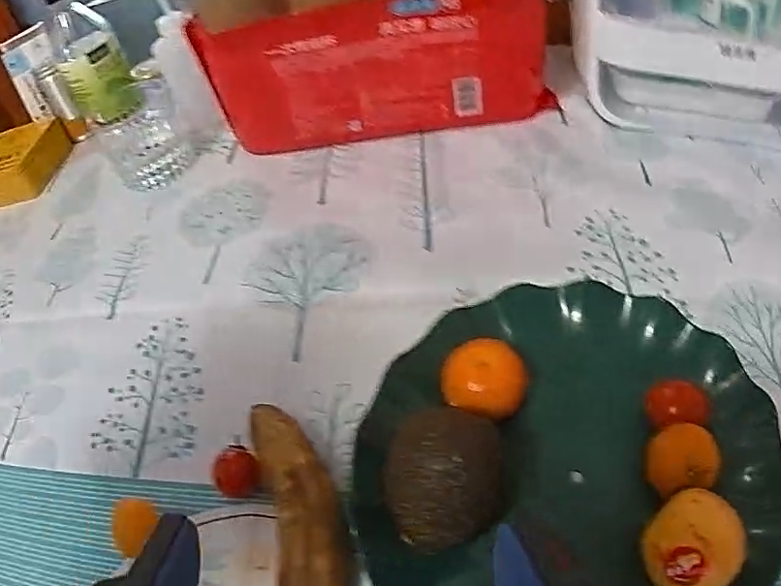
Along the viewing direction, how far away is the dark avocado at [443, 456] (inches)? 10.6 in
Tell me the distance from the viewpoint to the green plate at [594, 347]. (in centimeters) 33.1 cm
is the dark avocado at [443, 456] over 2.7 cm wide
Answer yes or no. Yes
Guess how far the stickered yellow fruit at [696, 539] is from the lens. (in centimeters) 21.8 cm
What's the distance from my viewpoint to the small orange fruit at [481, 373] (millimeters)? 308 mm
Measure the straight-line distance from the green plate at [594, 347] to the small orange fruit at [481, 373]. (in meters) 0.081 m
